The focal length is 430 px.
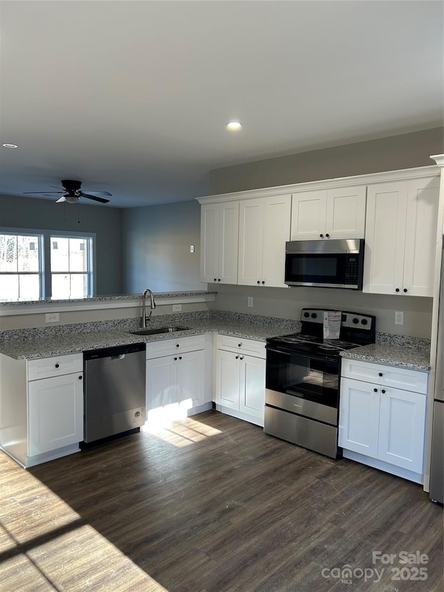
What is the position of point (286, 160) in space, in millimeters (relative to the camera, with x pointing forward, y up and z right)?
(4270, 1344, 638)

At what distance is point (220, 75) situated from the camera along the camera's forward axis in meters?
2.42

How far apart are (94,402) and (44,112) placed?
2.23 metres

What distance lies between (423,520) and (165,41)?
305 cm

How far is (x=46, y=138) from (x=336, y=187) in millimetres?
2573

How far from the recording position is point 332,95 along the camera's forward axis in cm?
270

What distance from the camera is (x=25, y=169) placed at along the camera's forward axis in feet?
17.3

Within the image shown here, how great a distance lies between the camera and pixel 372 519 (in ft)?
8.64

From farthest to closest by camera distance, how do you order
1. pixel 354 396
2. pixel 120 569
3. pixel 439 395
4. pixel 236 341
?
1. pixel 236 341
2. pixel 354 396
3. pixel 439 395
4. pixel 120 569

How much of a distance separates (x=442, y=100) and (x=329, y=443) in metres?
2.58

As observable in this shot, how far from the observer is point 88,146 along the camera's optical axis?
406 centimetres

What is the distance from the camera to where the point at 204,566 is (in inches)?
86.9

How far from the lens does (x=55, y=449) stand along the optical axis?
332cm

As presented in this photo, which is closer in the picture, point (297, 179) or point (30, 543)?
point (30, 543)

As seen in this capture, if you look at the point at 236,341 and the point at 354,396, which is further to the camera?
the point at 236,341

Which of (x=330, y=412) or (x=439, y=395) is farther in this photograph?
(x=330, y=412)

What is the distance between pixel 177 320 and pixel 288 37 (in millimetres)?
3194

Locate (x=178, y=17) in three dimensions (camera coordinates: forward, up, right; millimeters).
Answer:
(1847, 1196, -186)

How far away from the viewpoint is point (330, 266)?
3.61m

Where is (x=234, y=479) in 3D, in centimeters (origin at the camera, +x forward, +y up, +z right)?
(308, -132, 9)

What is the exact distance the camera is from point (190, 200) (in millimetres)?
7844

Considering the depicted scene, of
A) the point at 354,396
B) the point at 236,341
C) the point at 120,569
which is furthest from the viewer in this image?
the point at 236,341

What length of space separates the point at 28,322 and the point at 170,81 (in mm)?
2280
